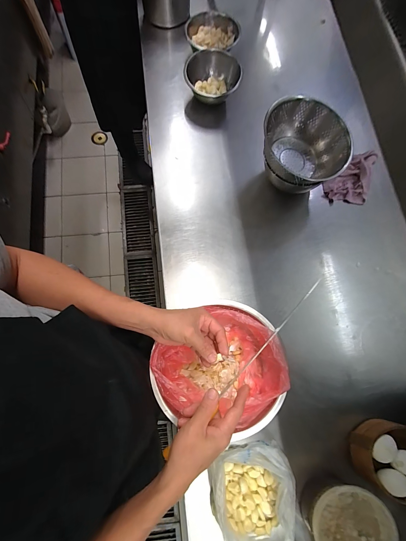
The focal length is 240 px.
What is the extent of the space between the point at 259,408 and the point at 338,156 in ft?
2.072

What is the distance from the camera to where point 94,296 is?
362 millimetres

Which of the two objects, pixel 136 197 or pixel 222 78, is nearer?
pixel 222 78

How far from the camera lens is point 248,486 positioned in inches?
16.80

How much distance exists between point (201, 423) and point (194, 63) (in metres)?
0.999

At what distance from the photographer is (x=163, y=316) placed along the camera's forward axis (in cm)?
36.6

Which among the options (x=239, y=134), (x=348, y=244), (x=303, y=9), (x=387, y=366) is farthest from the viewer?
(x=303, y=9)

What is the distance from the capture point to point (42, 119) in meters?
1.600

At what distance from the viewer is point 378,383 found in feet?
1.843

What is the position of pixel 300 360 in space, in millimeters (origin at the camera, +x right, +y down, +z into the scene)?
(237, 231, 571)

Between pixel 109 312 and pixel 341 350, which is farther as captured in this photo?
pixel 341 350

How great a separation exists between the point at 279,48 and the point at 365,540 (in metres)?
1.477

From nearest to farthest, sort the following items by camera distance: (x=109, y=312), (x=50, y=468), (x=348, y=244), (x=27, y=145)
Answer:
(x=50, y=468) → (x=109, y=312) → (x=348, y=244) → (x=27, y=145)

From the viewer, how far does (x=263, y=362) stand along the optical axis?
49.1 centimetres

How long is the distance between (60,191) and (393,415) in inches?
79.33

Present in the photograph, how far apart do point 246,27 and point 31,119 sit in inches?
48.81

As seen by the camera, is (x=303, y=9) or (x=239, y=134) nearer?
(x=239, y=134)

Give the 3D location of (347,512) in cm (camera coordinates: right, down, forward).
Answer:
(26.9, 45.5, 38.3)

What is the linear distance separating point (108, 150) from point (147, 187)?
1.435ft

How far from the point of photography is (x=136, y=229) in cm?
164.9

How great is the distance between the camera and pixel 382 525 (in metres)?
0.376

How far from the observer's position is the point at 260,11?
44.70 inches

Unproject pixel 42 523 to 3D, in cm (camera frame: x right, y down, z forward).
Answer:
(-13.1, 20.6, 14.9)
